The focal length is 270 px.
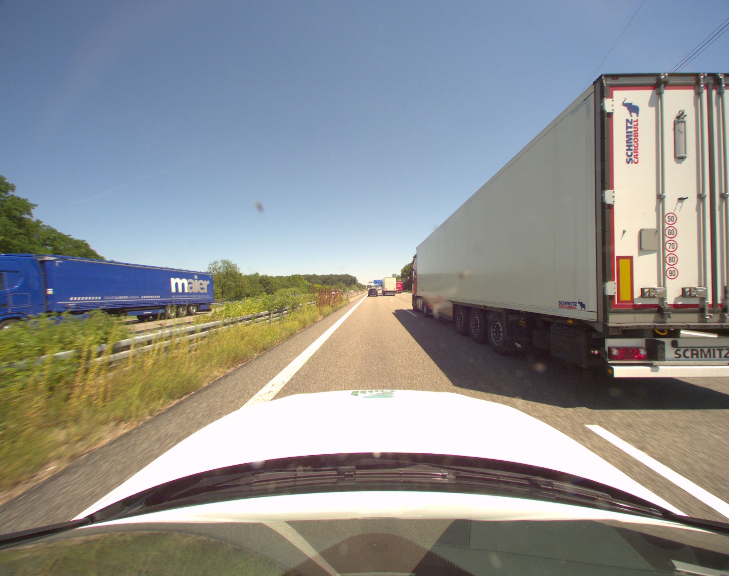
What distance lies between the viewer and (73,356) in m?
3.46

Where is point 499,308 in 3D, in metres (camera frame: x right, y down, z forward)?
(2.82, 0.48, 5.90)

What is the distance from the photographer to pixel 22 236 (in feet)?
153

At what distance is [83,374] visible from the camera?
3621 millimetres

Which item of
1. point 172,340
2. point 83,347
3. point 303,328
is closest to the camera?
point 83,347

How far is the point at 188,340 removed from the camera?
18.5ft

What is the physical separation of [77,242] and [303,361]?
78025 millimetres

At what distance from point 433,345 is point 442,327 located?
11.1 feet

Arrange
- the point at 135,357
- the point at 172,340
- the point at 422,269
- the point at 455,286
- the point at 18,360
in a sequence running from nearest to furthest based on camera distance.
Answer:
the point at 18,360 → the point at 135,357 → the point at 172,340 → the point at 455,286 → the point at 422,269

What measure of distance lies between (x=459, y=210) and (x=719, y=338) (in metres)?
6.00

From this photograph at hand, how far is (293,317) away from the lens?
41.5 feet

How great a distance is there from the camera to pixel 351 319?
13.8 meters

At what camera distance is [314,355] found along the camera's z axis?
6298 mm

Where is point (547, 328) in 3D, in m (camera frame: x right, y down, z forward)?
(2.98, 0.70, 4.57)

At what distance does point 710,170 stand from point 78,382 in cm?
680

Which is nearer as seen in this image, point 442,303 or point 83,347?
point 83,347

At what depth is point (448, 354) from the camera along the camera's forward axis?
243 inches

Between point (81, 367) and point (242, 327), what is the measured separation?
11.8 feet

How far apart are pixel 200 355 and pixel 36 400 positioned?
115 inches

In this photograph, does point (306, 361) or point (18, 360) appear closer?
point (18, 360)

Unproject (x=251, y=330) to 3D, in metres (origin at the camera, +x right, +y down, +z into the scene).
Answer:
(-3.21, 1.19, 7.41)

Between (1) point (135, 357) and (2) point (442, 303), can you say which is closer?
(1) point (135, 357)

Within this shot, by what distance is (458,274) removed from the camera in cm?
858
